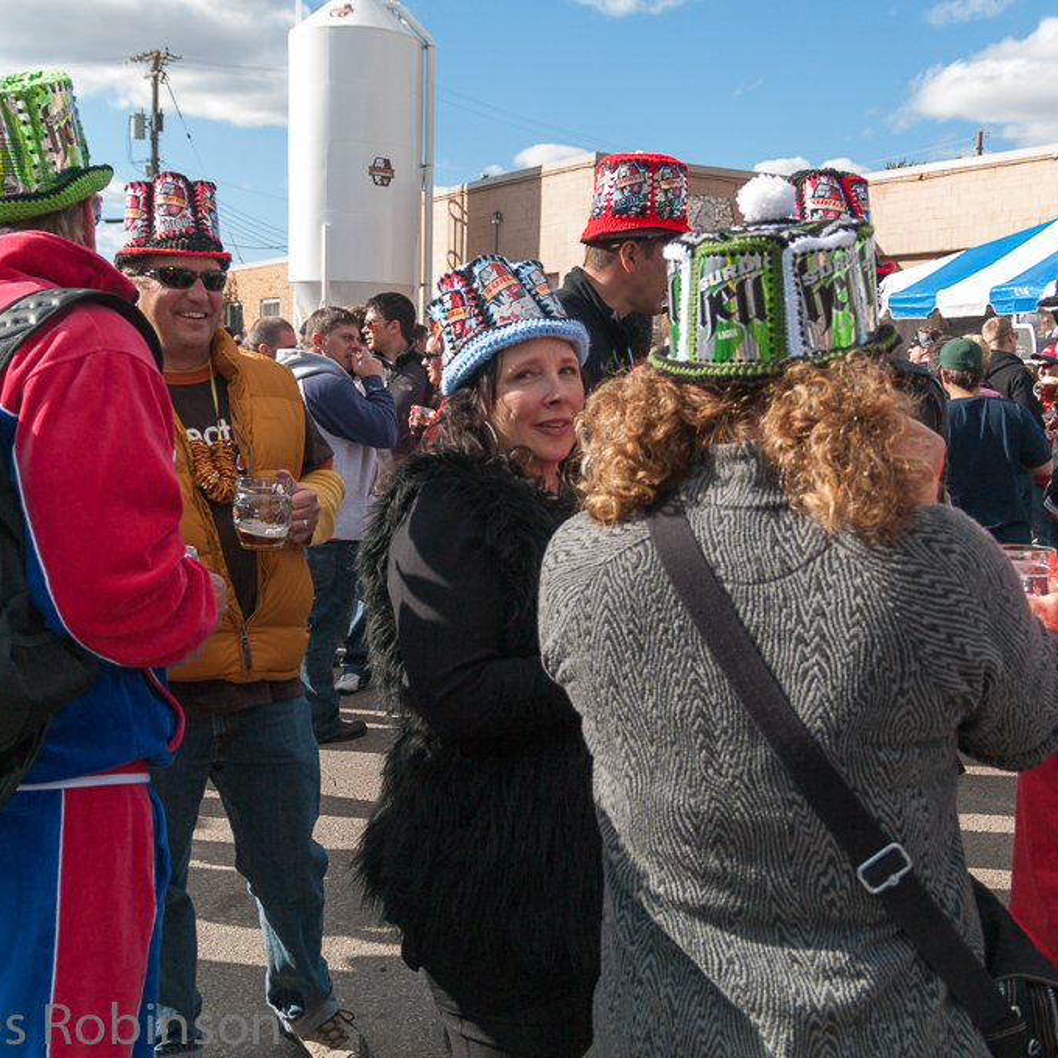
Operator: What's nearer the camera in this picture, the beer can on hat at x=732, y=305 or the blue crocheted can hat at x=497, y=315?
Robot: The beer can on hat
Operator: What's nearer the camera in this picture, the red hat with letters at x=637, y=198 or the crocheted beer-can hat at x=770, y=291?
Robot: The crocheted beer-can hat
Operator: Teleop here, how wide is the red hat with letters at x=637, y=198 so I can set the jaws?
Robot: 0.22 meters
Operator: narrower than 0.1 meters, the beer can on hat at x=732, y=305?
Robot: Yes
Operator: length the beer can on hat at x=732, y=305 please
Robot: 0.11 meters
